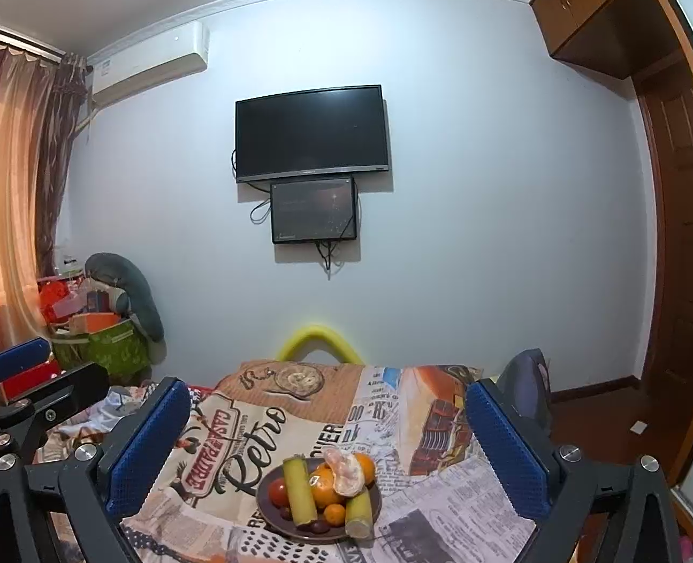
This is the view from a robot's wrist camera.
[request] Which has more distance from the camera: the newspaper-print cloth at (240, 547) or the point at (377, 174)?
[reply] Seen from the camera, of the point at (377, 174) and the newspaper-print cloth at (240, 547) the further one is the point at (377, 174).
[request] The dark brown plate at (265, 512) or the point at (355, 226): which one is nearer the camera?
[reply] Of the dark brown plate at (265, 512) and the point at (355, 226), the camera is closer to the dark brown plate at (265, 512).
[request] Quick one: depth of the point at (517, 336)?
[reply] The point at (517, 336) is at a depth of 1.56 metres.
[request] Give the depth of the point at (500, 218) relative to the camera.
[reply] The camera is separated from the point at (500, 218) by 1.48 metres.
